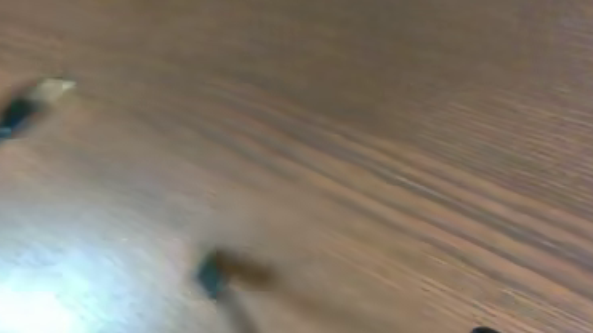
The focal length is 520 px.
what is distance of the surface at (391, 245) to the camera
Somewhere near 255 millimeters.

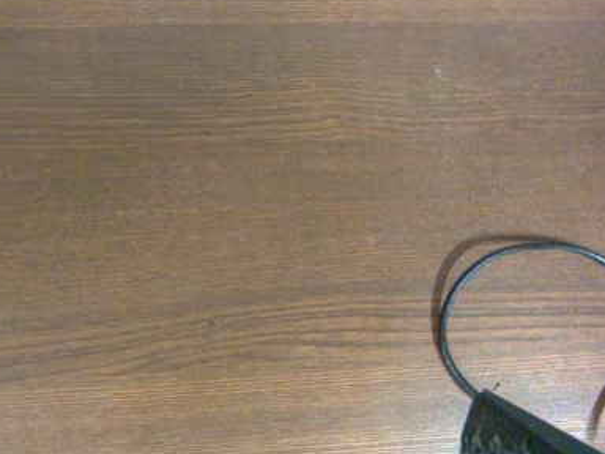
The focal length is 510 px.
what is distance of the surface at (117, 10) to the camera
Somewhere near 406 millimeters.

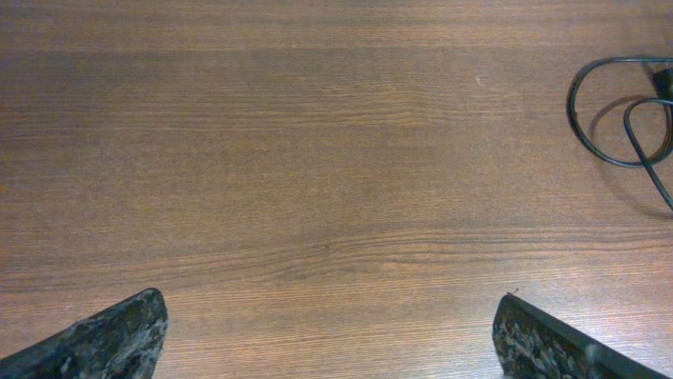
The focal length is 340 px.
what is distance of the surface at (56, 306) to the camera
Somewhere near 337 millimeters.

